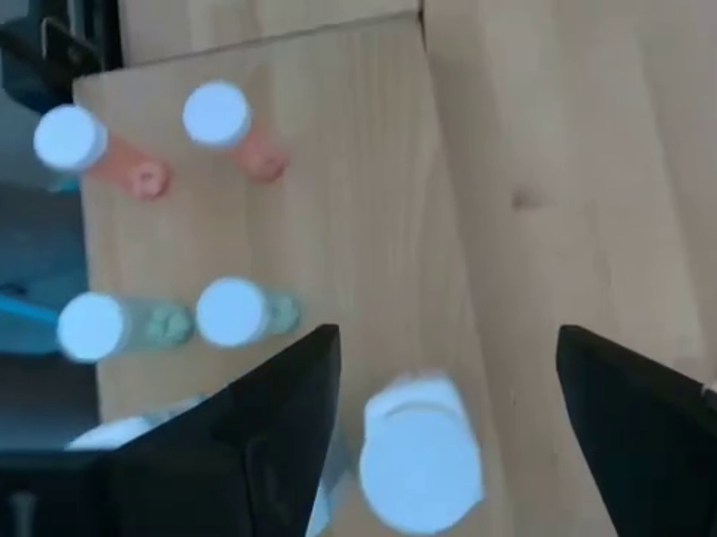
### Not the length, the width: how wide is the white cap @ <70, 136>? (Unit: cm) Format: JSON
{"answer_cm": 2.9}

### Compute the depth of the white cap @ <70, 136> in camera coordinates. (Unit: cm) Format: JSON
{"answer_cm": 19.8}

